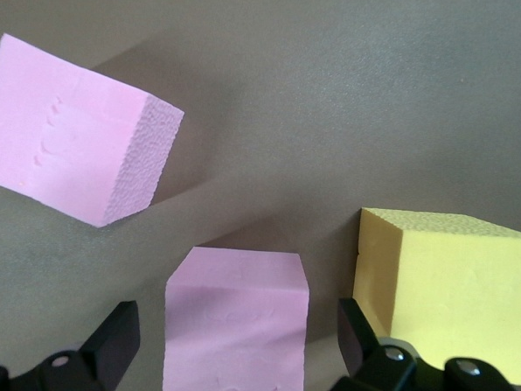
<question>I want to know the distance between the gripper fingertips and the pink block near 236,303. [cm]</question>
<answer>The pink block near 236,303 is 2.5 cm away.</answer>
